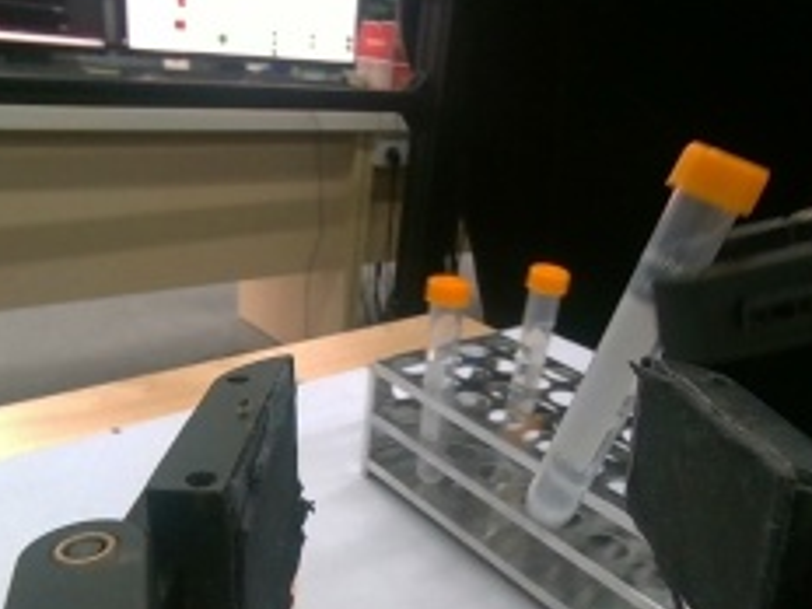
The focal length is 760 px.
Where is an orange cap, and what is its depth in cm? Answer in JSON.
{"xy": [715, 176], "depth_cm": 18.0}
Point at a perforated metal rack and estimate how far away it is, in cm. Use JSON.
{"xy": [582, 568], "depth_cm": 32.4}
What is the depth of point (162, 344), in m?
2.257
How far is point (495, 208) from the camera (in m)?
1.532
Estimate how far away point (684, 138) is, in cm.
118.5
